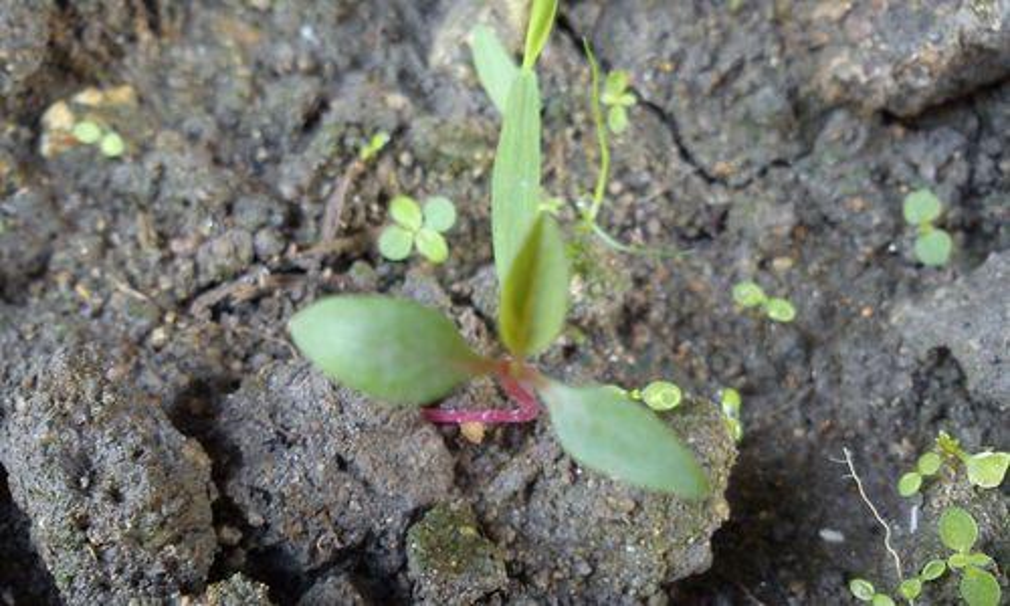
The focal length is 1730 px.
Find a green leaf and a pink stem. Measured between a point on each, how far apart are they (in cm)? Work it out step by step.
Green leaf: pixel (516, 172), depth ≈ 13.7 cm
Pink stem: pixel (493, 413), depth ≈ 14.2 cm
Gap across the image ≈ 2.0 cm
Depth gap = 14.2 - 13.7 = 0.5 cm
Straight-line distance = sqrt(gap across the image^2 + depth gap^2) = sqrt(2.0^2 + 0.5^2) = 2.1 cm
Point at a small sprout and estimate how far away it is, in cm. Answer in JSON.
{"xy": [926, 229], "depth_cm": 16.1}
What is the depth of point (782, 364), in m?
0.16
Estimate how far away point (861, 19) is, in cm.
16.5
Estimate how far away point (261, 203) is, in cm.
16.0
